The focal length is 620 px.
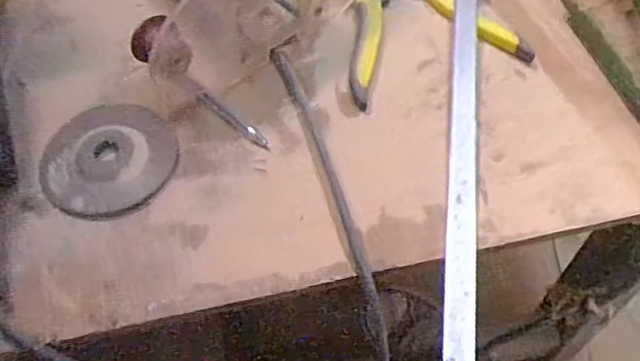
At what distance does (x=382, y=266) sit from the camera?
0.367 metres

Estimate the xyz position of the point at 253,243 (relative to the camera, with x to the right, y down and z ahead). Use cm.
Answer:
(-4.1, 3.8, 37.6)

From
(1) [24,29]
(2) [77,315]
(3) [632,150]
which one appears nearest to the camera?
(2) [77,315]

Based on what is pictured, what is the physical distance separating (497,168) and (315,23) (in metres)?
0.173

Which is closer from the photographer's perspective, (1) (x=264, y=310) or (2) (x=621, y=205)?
(2) (x=621, y=205)

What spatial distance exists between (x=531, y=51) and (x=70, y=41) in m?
0.343

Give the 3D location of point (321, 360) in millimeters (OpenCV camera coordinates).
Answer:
(1, 139, 480)

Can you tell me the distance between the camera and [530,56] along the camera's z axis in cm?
44.1

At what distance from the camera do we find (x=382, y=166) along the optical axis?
1.324 ft

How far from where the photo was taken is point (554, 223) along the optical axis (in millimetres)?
381

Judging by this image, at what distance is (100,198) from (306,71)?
164mm

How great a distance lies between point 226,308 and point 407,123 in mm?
170

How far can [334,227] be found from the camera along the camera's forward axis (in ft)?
1.241

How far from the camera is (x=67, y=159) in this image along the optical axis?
403 mm

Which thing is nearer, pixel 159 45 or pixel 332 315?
pixel 159 45

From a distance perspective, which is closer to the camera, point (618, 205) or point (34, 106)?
point (618, 205)

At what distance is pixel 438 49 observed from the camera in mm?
452

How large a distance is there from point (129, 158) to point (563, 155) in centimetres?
28.3

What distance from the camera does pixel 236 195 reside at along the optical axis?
39.5 cm

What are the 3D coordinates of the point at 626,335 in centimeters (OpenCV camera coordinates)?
(52.0, 26.2, 105.2)

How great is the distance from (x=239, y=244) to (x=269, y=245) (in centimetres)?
1.8

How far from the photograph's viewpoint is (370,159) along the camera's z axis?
15.96 inches

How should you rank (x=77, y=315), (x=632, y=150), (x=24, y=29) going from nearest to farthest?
1. (x=77, y=315)
2. (x=632, y=150)
3. (x=24, y=29)
